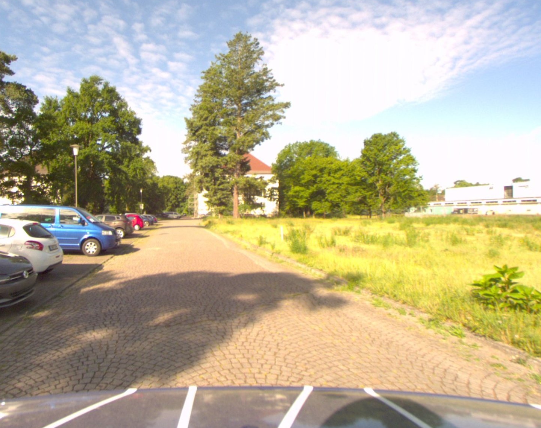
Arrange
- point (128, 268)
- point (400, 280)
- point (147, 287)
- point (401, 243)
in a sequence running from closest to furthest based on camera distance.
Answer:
point (147, 287), point (400, 280), point (128, 268), point (401, 243)

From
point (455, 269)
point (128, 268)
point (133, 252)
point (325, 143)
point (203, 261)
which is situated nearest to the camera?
point (128, 268)

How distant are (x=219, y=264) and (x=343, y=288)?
170 inches

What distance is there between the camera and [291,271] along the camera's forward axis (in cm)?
1070

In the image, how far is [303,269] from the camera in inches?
411

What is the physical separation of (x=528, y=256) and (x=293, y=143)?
2816 inches

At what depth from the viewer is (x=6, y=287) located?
451 cm

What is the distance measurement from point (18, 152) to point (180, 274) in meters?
47.9

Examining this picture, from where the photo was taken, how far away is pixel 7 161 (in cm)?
4016

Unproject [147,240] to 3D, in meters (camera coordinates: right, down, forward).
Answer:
(-7.73, 1.65, 20.20)

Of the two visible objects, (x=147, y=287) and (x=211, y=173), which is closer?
(x=147, y=287)

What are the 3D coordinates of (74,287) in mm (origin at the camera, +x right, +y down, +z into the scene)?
(-4671, 1752, 7347)

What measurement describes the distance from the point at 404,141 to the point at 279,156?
121ft

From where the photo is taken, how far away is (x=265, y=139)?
2330 inches

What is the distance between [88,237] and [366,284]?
9545 millimetres

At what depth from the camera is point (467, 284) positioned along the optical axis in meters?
8.34

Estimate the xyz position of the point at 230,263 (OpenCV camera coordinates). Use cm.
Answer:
(-141, 165, 1139)

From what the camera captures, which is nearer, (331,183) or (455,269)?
(455,269)

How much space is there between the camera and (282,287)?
26.4 ft

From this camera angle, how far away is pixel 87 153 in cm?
5271

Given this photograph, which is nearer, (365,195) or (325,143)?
(365,195)

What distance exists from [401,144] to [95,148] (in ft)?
150

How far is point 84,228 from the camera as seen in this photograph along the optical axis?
11708mm
